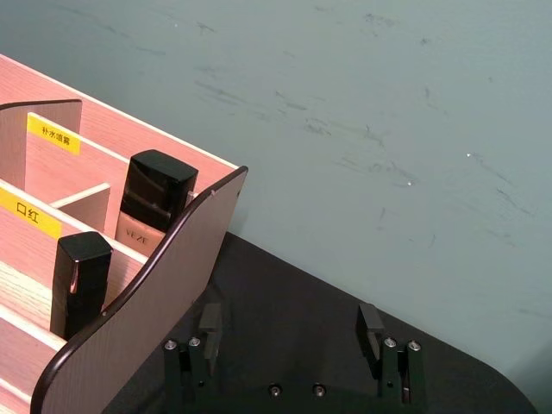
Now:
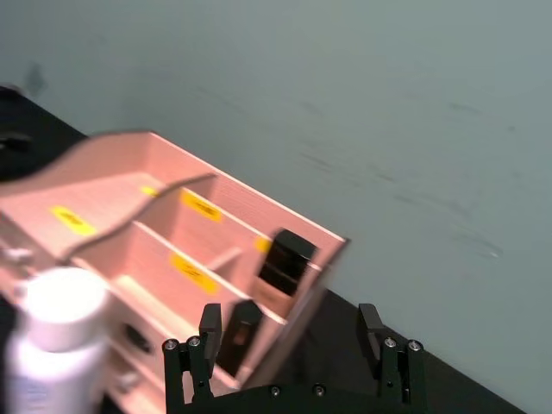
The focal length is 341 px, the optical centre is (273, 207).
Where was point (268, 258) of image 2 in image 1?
[128, 184]
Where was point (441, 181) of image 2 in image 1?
[351, 105]
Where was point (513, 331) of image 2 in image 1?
[427, 261]
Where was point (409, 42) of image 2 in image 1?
out of view
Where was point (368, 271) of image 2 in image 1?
[283, 214]
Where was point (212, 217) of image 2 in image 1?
[69, 148]
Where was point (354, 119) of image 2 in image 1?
[254, 37]
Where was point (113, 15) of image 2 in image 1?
out of view
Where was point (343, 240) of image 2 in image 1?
[238, 167]
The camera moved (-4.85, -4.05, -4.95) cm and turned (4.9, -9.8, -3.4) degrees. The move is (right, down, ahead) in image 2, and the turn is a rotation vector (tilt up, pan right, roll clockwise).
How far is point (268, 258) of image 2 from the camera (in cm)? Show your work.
In image 1: (128, 184)
Lens distortion: small
With the camera's turn undone = (128, 184) rotated by (-4.9, 9.8, 3.4) degrees = (194, 207)
Shift in x = 194 − 268 = -74 px
Pixels from centre = 194 − 273 = -79 px
Depth = (focal length × move right − pixels from centre × move ahead) / shift = (341 × (-4.85) − (-79) × (-4.95)) / (-74) = (-1653.85 − 391.05) / (-74) = -2044.9 / (-74) = 27.6 cm
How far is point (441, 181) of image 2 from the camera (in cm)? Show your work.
In image 1: (351, 105)
Lens distortion: small
With the camera's turn undone = (351, 105) rotated by (-4.9, 9.8, 3.4) degrees = (418, 138)
Shift in y = 138 − 181 = -43 px
Pixels from centre = 138 − 207 = -69 px
Depth = (focal length × move down − pixels from centre × move ahead) / shift = (341 × (-4.05) − (-69) × (-4.95)) / (-43) = (-1381.05 − 341.55) / (-43) = -1722.6 / (-43) = 40.1 cm
